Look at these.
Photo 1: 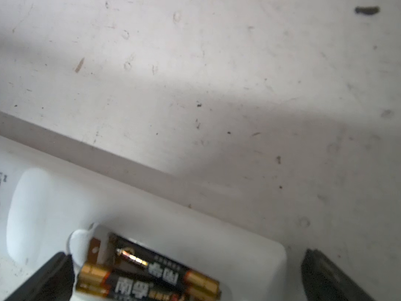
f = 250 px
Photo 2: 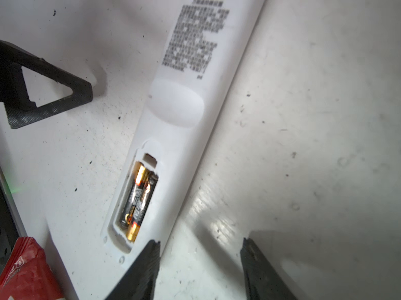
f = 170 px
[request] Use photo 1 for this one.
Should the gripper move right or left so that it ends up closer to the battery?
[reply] left
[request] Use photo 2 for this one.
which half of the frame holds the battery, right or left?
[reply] left
